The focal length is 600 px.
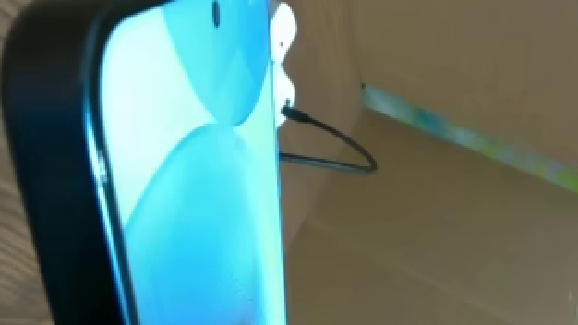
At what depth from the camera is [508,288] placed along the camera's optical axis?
2.794 feet

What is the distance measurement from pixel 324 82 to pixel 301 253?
0.29 metres

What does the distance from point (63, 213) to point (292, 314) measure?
2.896 feet

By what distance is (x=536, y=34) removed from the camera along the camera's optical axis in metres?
0.62

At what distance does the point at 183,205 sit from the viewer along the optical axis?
0.226 feet

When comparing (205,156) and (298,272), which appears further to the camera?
(298,272)

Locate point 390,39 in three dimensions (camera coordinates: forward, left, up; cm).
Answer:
(77.3, -12.7, 15.2)

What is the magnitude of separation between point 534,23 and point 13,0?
19.07 inches

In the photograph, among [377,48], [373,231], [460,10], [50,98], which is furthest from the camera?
[373,231]

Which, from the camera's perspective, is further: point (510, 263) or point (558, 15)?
point (510, 263)

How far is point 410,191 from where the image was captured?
0.94m

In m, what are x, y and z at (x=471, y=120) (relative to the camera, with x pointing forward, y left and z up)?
(0.857, -0.256, 0.057)

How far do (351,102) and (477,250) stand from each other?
28.9cm

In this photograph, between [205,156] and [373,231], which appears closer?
[205,156]

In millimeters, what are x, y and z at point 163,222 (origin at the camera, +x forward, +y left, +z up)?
(63, 13, -6)

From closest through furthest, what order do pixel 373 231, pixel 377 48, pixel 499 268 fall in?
pixel 377 48 < pixel 499 268 < pixel 373 231

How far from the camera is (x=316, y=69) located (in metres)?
0.73

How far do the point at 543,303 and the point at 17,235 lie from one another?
2.363 feet

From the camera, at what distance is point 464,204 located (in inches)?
35.89

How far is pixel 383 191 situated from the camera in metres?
0.95

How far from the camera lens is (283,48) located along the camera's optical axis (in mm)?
559

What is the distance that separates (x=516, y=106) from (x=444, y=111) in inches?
5.07

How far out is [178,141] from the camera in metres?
0.07
